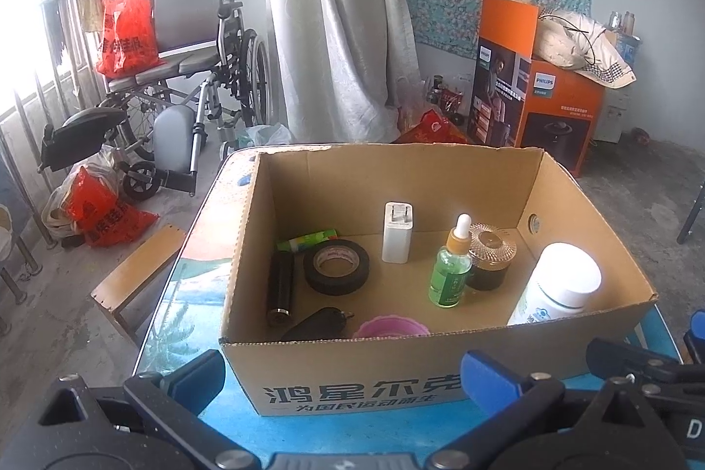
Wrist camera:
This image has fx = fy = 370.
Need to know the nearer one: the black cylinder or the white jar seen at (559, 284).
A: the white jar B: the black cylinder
A
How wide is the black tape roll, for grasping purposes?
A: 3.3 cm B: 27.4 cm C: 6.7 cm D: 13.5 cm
C
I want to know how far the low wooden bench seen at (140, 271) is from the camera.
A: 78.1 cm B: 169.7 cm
A
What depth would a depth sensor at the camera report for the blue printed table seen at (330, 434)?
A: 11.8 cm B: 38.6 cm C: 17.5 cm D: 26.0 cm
D
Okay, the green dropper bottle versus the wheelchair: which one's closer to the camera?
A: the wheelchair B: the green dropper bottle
B
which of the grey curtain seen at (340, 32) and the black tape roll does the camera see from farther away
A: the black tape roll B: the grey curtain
B
